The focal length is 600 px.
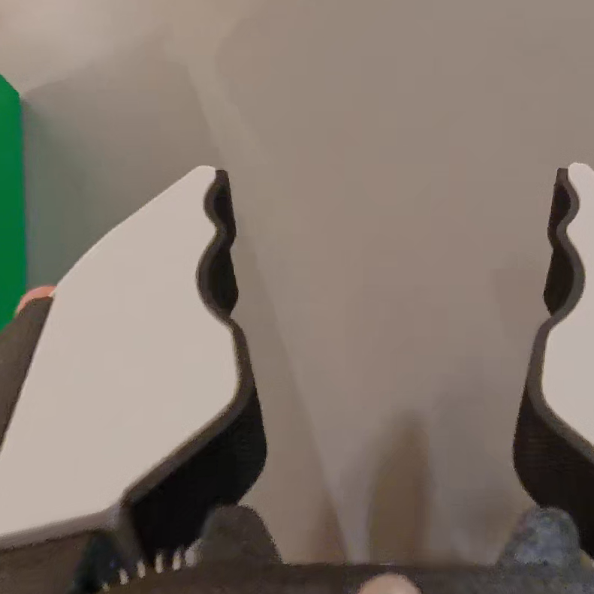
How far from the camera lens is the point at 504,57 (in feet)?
0.710

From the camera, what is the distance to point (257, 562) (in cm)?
6.3

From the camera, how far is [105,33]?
0.336m

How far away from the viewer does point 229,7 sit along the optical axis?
0.303 m

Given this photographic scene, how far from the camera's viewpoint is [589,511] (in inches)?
2.70

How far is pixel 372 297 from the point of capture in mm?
198

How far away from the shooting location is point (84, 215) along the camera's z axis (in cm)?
27.3

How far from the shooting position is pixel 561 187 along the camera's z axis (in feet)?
0.358

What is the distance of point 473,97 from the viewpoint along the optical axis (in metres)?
0.214
